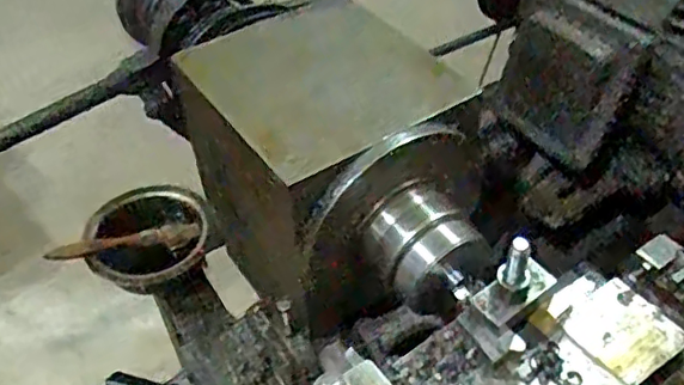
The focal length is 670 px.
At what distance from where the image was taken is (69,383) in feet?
4.62

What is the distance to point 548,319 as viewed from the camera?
415 millimetres

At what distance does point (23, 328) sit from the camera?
159.4 centimetres

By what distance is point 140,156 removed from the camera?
1963 millimetres

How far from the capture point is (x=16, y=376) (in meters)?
1.43

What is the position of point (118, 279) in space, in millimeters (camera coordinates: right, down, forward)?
(-222, 86, 662)

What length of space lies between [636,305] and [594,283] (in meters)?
0.04

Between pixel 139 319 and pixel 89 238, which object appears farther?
pixel 139 319

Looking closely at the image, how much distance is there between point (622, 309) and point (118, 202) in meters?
0.52

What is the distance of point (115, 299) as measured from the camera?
62.70 inches

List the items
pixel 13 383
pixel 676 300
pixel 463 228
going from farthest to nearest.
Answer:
pixel 13 383 → pixel 676 300 → pixel 463 228

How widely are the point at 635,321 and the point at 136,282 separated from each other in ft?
1.48

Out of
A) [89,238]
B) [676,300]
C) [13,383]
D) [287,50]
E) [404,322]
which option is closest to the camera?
[676,300]

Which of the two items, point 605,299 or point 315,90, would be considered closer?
point 605,299

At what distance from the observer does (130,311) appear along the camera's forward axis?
5.104ft

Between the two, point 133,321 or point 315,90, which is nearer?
point 315,90

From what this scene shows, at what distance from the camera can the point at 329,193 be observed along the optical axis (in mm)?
411

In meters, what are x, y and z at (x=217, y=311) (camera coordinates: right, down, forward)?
(-0.131, 0.125, 0.697)

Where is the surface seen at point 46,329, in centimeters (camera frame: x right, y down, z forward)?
(-70.5, 32.6, 158.7)

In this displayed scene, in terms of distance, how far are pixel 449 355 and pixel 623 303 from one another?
0.16 m

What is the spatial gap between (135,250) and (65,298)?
104.9 centimetres

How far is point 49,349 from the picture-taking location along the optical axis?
1.50 meters
